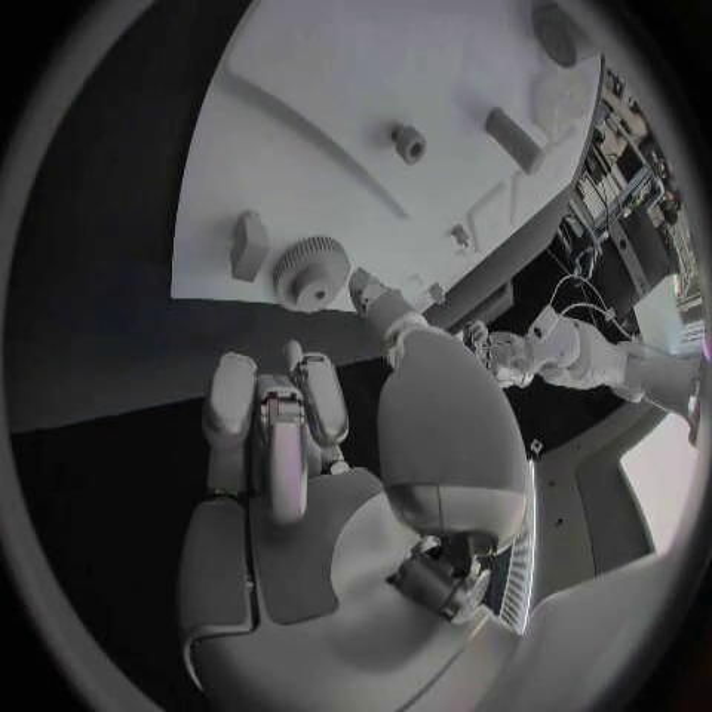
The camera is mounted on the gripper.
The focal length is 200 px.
(1) I need to know if point [260, 199] is closer than 200 mm to the camera. Answer in JSON.
Solution: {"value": true}
(2) What's the camera depth reading for point [218, 312] (millimetres)? Answer in JSON.
Solution: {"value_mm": 145}
(3) For point [200, 291] and point [429, 267], which is farther from the camera? Answer in JSON.
Solution: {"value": "point [429, 267]"}
(4) For point [218, 224] and point [278, 257], whose distance to the camera is larger? Answer in JSON.
Solution: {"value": "point [278, 257]"}
(5) Report the depth value at point [371, 132]. Measure in millimetres. Answer in JSON.
Solution: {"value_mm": 71}
(6) Can you estimate how far point [200, 291] is from point [260, 199] (millimetres)? Answer in JSON.
Solution: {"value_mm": 68}
